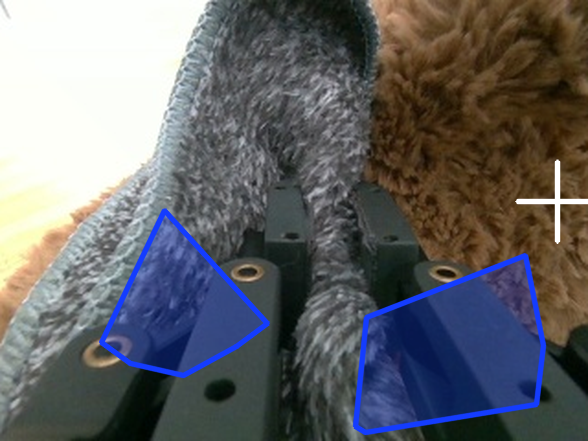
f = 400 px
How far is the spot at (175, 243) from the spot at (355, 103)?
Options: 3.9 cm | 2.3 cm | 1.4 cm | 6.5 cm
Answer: 6.5 cm
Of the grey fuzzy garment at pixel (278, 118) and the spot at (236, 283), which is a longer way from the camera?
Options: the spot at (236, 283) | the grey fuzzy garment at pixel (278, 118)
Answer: the grey fuzzy garment at pixel (278, 118)
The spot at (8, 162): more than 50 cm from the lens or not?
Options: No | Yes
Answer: No
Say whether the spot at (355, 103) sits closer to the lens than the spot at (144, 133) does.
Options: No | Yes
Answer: Yes
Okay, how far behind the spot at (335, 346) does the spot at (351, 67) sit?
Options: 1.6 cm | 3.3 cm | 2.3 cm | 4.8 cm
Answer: 4.8 cm
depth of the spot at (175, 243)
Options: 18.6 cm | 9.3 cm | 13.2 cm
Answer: 9.3 cm
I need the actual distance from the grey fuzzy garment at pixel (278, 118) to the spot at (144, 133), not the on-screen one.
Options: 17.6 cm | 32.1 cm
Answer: 17.6 cm
